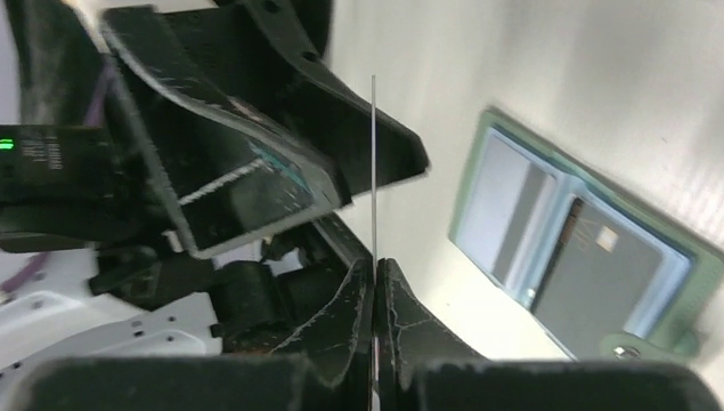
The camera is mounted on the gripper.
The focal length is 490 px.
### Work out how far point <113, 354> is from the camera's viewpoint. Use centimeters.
roughly 43.5 centimeters

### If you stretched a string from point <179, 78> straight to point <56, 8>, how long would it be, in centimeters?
roughly 33.8 centimeters

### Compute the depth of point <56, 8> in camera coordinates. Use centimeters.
roughly 43.1 centimeters

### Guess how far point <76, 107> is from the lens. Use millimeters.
roughly 492 millimeters

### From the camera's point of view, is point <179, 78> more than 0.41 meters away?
no

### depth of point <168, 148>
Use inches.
roughly 7.5 inches

